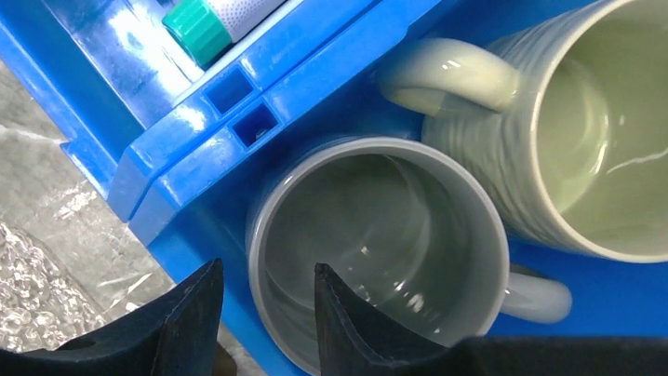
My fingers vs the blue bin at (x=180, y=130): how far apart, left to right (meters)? 0.022 m to the left.
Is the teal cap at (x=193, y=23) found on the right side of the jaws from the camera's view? No.
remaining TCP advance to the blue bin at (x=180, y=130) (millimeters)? 6 mm.
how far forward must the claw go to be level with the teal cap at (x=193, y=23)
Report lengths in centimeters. 9.9 cm.
